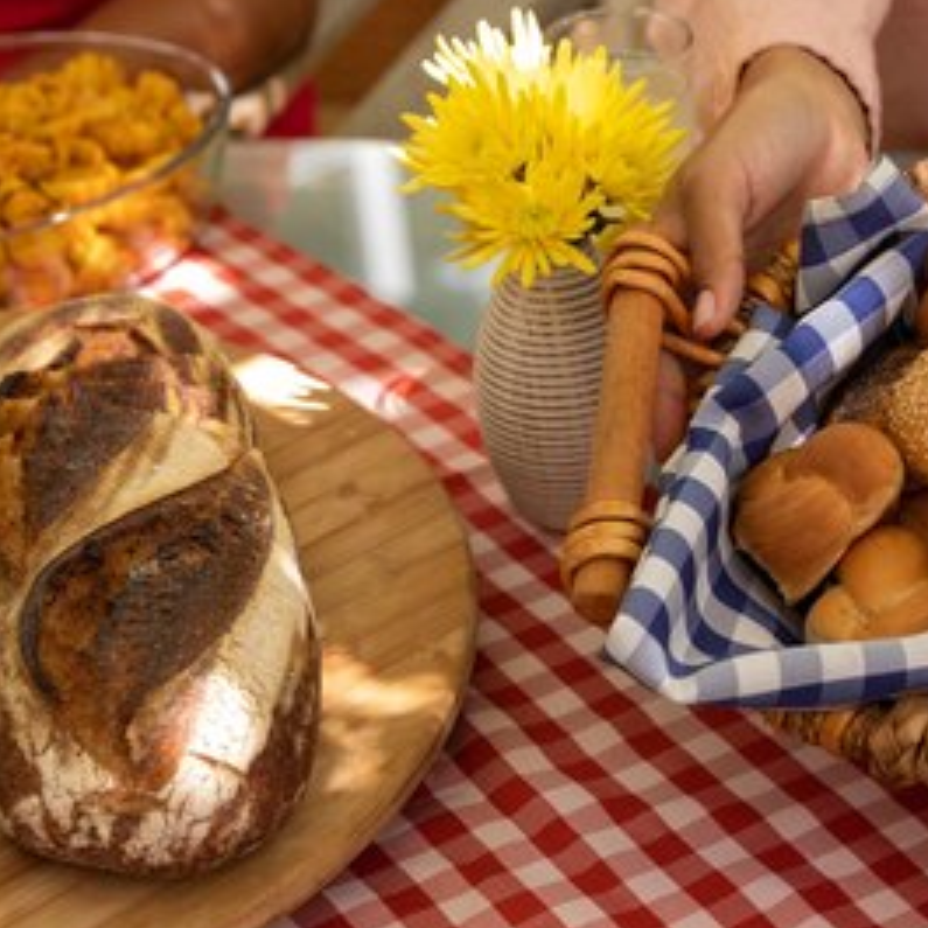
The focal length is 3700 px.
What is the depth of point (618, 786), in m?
1.501
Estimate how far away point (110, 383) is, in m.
1.526
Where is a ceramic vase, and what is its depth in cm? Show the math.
Location: (541, 390)
Edges: (537, 527), (551, 271)
Apparent size = √((551 − 537)² + (527 − 271)²) = 256 px
Actual size ≈ 11.0 cm
Distance = focal length × actual size / apparent size = 3700 × 11.0 / 256 = 159.0 cm
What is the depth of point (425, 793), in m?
1.508
